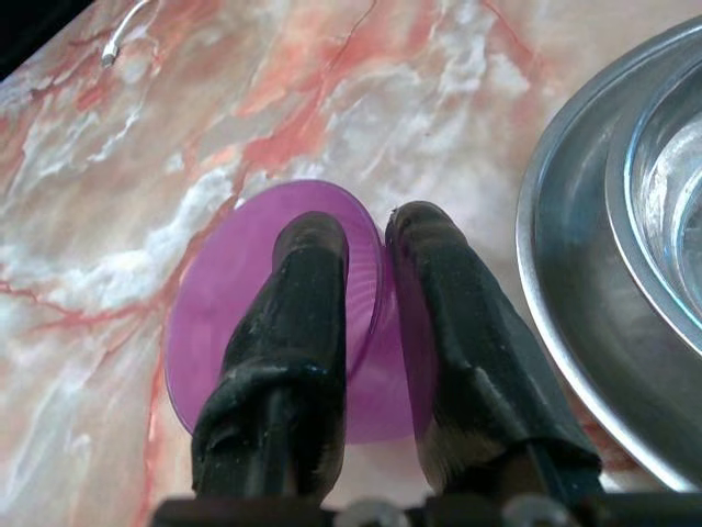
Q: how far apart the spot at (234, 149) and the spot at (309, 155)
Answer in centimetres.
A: It's about 6.3 cm.
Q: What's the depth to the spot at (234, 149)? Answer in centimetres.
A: It's 28.8 cm away.
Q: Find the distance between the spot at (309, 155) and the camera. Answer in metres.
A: 0.254 m.
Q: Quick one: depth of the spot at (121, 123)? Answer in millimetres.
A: 370 mm or so.
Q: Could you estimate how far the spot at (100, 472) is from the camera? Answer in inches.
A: About 7.9 in from the camera.
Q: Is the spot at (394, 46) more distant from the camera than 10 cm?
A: Yes.
